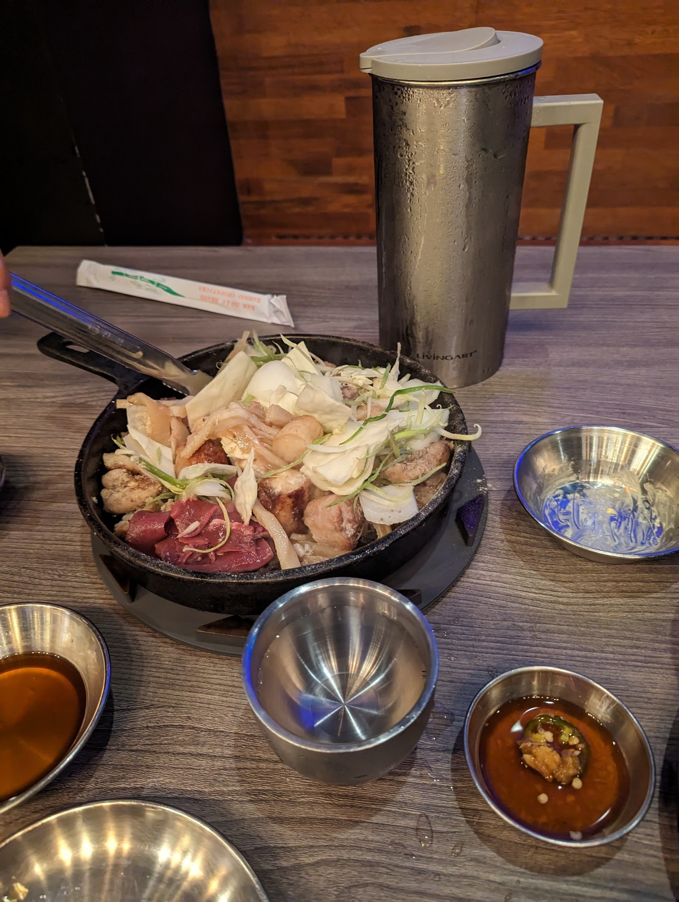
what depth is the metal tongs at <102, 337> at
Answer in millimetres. 555 millimetres.
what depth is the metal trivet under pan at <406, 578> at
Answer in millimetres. 507 millimetres.
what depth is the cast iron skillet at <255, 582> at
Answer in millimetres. 449 millimetres.
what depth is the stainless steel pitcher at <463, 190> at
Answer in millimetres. 572 millimetres.
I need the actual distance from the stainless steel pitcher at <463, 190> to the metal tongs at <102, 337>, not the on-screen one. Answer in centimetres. 25.5 centimetres.
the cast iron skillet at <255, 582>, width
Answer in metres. 0.206 metres.
